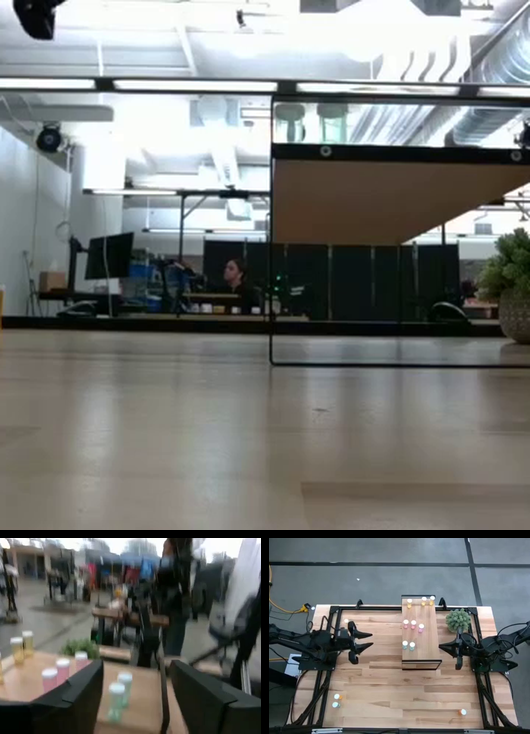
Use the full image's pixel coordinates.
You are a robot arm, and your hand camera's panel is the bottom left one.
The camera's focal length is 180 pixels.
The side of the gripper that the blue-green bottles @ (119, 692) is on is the left.
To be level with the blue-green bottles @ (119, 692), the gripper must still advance 135 millimetres.
